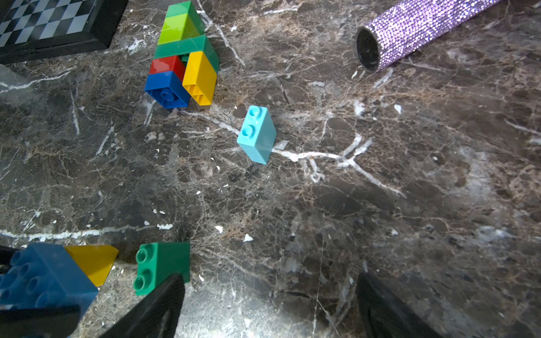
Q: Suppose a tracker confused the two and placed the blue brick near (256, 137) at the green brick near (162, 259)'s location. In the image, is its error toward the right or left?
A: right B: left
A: B
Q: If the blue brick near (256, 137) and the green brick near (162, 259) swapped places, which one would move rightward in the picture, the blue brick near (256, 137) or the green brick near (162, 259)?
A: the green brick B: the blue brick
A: A
